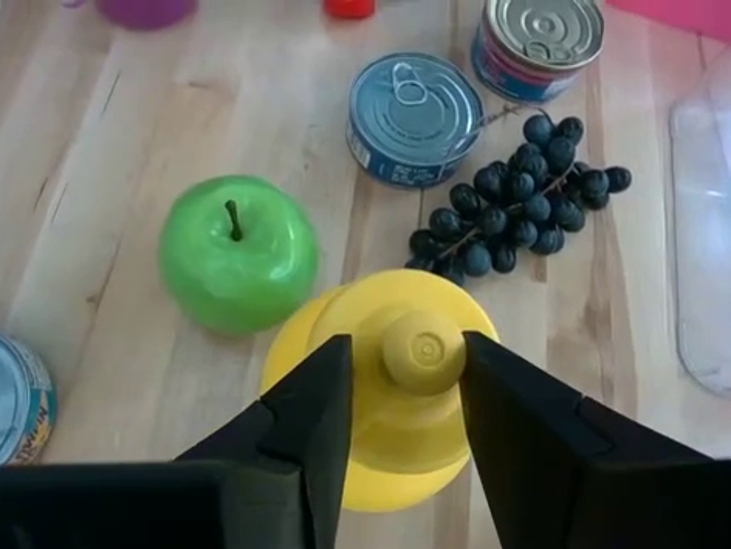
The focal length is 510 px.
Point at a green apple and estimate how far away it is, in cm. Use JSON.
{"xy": [237, 261], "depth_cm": 23.4}
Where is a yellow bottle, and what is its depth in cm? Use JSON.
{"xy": [406, 312], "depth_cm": 11.4}
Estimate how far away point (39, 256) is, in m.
0.287
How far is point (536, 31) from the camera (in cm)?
34.1
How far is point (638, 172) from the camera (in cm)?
36.3
